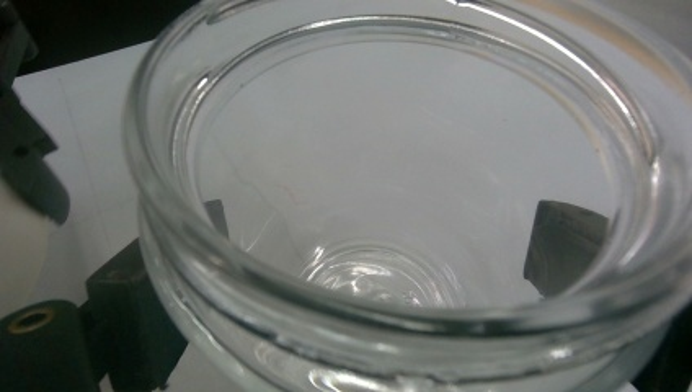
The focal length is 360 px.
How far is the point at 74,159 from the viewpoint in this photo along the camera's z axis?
0.277m

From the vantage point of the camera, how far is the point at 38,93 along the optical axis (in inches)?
13.42

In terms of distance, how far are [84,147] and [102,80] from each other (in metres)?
0.108

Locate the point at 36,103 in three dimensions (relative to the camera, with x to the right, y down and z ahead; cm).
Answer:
(-28.9, -8.6, 33.0)

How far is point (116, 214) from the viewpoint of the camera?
23.7 cm

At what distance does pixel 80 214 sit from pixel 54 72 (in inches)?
8.92

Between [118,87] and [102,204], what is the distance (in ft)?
0.524

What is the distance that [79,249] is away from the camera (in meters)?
0.220

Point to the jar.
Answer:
(407, 203)

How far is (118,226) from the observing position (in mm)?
231

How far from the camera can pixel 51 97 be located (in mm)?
336

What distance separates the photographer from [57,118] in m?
0.314

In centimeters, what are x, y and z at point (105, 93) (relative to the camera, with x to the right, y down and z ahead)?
(-23.0, -9.7, 33.7)

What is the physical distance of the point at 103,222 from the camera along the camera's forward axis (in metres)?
0.233
